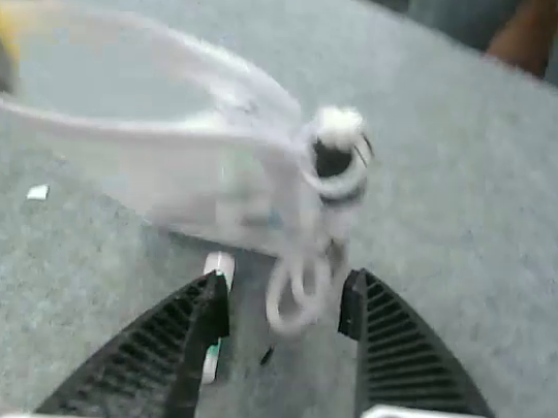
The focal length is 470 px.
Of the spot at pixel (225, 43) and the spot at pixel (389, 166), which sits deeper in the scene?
The spot at pixel (225, 43)

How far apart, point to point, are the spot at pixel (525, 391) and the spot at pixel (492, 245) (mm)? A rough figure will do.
Around 97 mm

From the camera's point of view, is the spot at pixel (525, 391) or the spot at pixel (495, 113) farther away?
The spot at pixel (495, 113)

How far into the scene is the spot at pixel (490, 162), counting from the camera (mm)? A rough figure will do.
Around 374 mm

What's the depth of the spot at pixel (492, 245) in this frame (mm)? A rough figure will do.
Around 331 mm

